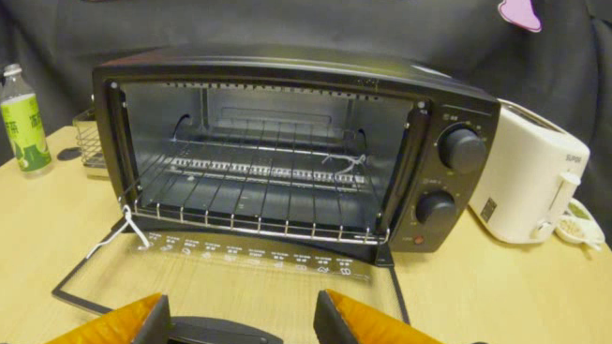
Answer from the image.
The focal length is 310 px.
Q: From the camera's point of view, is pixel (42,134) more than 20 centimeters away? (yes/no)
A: Yes.
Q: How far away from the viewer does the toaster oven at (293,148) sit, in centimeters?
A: About 41.5 centimeters.
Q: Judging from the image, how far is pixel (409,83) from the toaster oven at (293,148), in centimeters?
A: About 23.2 centimeters.
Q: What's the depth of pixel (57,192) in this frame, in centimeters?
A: About 33.1 centimeters.
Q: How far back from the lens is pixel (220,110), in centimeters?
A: About 43.9 centimeters.
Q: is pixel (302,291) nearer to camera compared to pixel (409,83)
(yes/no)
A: No.
